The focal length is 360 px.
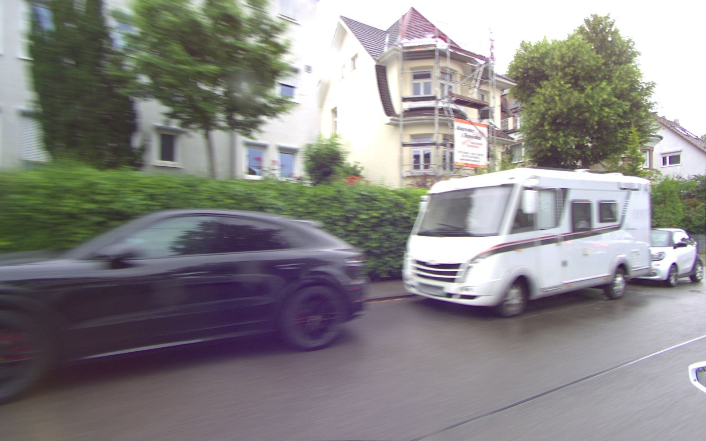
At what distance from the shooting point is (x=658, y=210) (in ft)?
56.8

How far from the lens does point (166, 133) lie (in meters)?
10.5

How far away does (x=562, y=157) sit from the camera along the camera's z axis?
21.9 m

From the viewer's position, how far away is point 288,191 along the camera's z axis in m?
8.22

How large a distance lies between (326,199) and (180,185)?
122 inches

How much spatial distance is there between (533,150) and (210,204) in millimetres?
21579

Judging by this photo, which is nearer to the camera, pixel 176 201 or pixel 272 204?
pixel 176 201

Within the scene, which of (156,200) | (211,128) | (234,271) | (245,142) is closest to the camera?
(234,271)

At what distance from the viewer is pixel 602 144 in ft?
70.6

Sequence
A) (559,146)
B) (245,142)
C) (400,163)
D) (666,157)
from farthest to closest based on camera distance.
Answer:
(666,157) > (559,146) > (400,163) > (245,142)

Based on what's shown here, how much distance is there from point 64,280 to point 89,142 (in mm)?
5387

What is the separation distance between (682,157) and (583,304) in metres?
37.3

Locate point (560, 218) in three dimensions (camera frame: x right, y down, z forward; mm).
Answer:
(3844, -83, 6776)

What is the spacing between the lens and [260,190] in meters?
7.81

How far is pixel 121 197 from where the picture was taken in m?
6.47

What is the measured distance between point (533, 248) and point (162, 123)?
1000cm

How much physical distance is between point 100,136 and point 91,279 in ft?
17.7

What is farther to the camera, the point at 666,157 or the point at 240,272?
the point at 666,157

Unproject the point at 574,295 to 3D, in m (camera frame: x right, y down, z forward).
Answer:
(4.78, 1.53, 7.93)

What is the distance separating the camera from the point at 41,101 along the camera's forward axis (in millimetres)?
6960

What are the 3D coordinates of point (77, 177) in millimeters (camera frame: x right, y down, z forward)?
(-4834, -761, 6289)

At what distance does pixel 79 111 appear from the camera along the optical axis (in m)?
7.04
